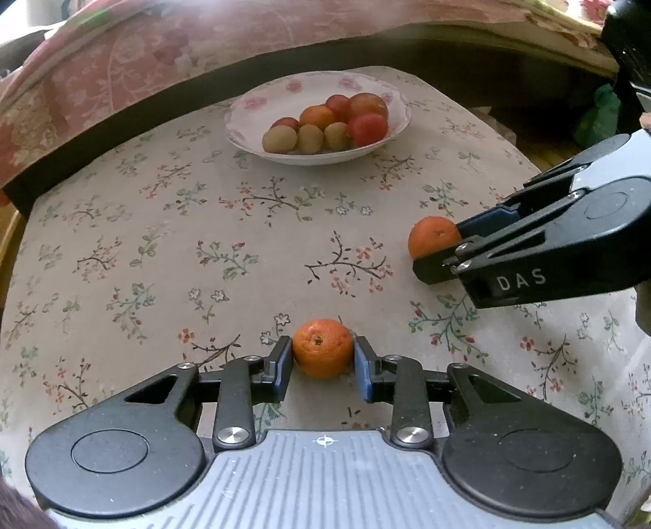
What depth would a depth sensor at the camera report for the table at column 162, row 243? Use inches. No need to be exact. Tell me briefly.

9 in from the camera.

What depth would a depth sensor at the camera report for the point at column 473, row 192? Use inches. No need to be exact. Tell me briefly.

9 in from the camera.

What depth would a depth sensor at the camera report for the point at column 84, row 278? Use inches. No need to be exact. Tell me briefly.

8 in from the camera.

